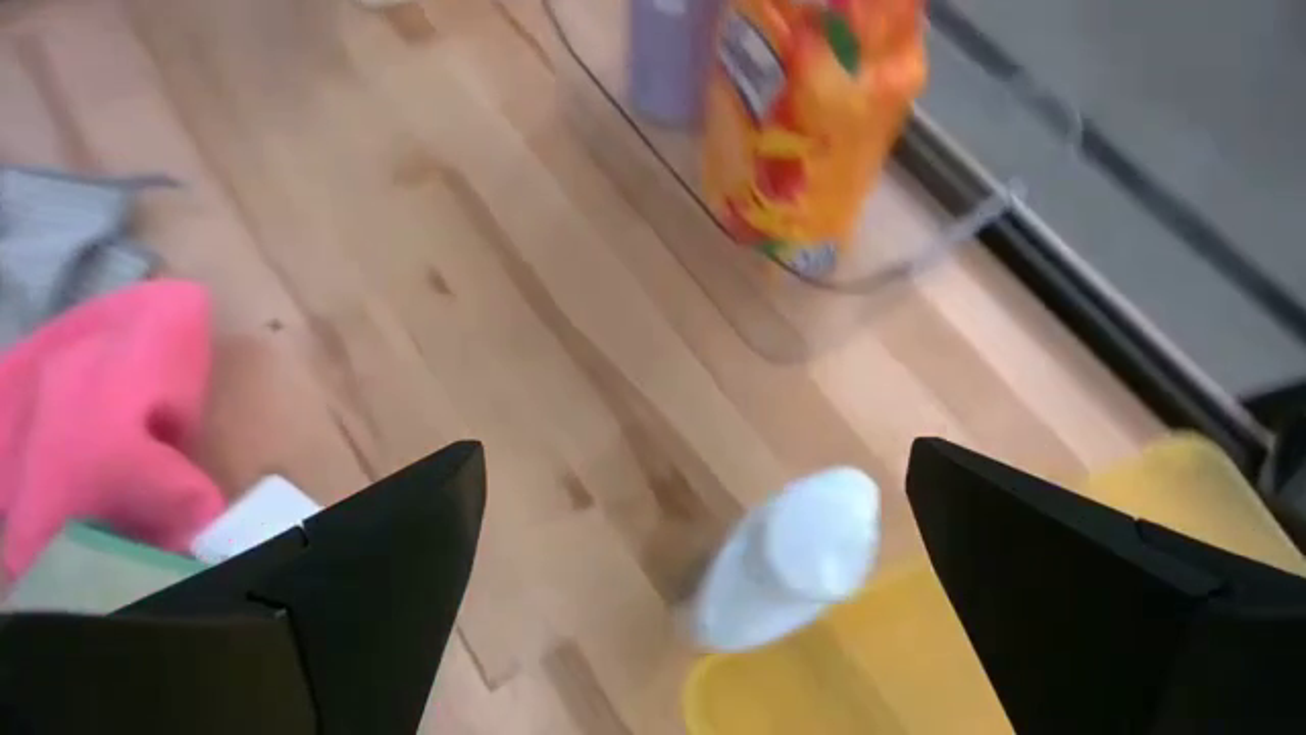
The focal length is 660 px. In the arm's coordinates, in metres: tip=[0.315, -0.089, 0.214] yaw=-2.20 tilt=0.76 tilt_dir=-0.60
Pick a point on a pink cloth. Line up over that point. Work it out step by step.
Pink cloth: at (107, 376)
Going straight down, the gripper lands at: (685, 582)
Offset right in the image ≈ -0.263 m
Offset up in the image ≈ 0.083 m
Image right, in the arm's axes = (cos(yaw), sin(yaw)) = (cos(-2.20), sin(-2.20)) = (-0.589, -0.808)
Image up, in the arm's axes = (-sin(yaw), cos(yaw)) = (0.808, -0.589)
Move = offset right × image right + offset up × image up = -0.263 × (-0.589, -0.808) + 0.083 × (0.808, -0.589) = (0.222, 0.164) m
New position = tip + move = (0.315, -0.089) + (0.222, 0.164) = (0.537, 0.075) m
Length of the move = √(0.222² + 0.164²) = 0.276 m
Lined up already (within 0.02 m)? 0.276 ≥ 0.02, so no
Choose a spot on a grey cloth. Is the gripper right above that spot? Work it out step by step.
Grey cloth: at (74, 256)
Going straight down, the gripper lands at: (685, 582)
Offset right in the image ≈ -0.333 m
Offset up in the image ≈ 0.167 m
Image right, in the arm's axes = (cos(yaw), sin(yaw)) = (cos(-2.20), sin(-2.20)) = (-0.589, -0.808)
Image up, in the arm's axes = (-sin(yaw), cos(yaw)) = (0.808, -0.589)
Move = offset right × image right + offset up × image up = -0.333 × (-0.589, -0.808) + 0.167 × (0.808, -0.589) = (0.331, 0.171) m
New position = tip + move = (0.315, -0.089) + (0.331, 0.171) = (0.646, 0.082) m
Length of the move = √(0.331² + 0.171²) = 0.373 m
Lined up (within 0.02 m)? 0.373 ≥ 0.02, so no
